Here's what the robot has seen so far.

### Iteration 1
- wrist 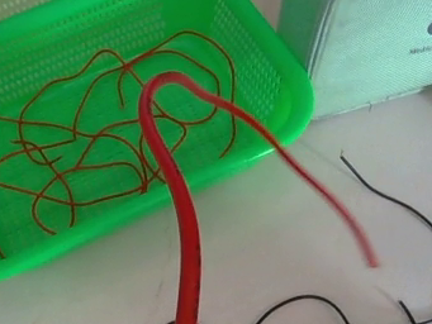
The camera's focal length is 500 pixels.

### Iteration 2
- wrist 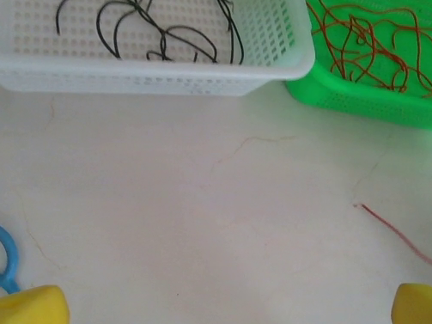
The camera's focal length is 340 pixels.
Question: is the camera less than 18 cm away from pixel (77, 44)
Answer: no

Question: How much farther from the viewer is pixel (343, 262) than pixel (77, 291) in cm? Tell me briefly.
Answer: Around 8.4 cm deeper.

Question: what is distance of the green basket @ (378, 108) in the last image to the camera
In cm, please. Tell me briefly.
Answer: Estimated at 42.9 cm.

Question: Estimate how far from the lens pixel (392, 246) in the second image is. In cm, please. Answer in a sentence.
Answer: Its depth is about 41.9 cm.

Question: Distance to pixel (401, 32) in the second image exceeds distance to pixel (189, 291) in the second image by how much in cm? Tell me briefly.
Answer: Something like 22.6 cm.

